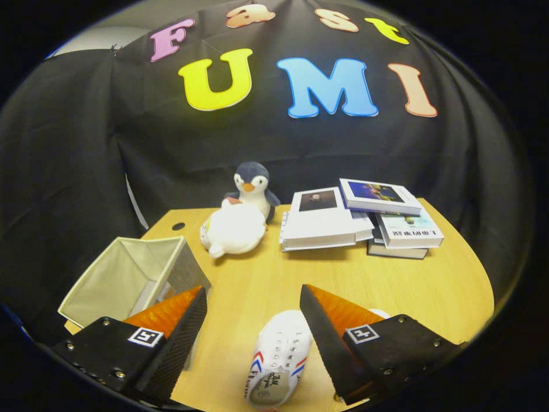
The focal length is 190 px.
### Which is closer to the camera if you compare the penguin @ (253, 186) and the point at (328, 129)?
The penguin @ (253, 186)

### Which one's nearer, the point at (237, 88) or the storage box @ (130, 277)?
The storage box @ (130, 277)

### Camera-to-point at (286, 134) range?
Approximately 688 millimeters

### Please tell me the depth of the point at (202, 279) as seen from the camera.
Approximately 364 millimeters

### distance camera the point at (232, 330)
Approximately 285 millimeters

